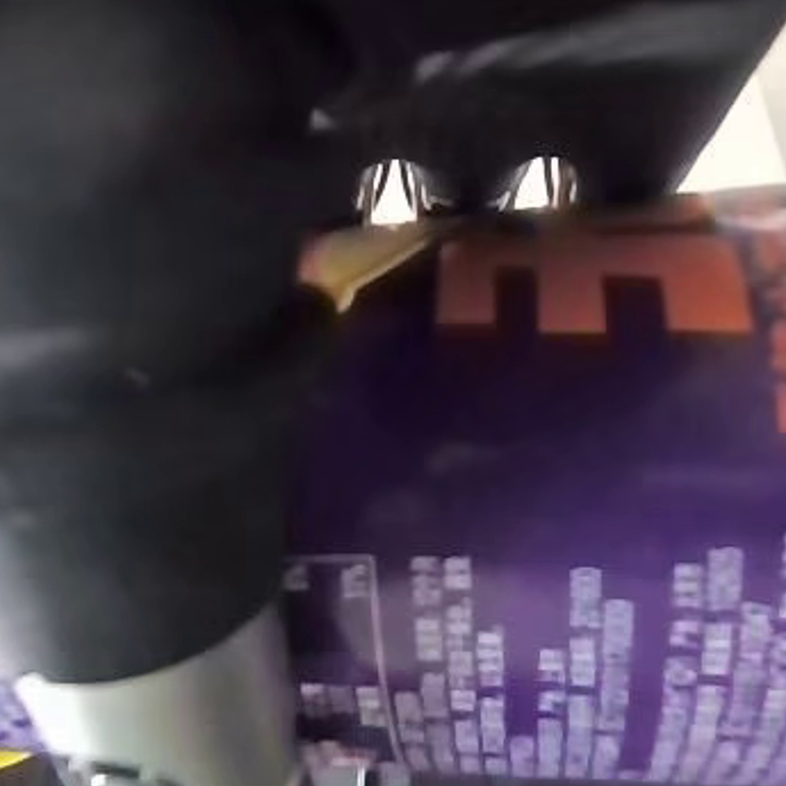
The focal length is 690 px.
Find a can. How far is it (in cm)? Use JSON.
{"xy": [686, 490], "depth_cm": 6.9}
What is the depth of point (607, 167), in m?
0.086
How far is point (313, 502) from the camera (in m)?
0.076
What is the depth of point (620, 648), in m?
0.073
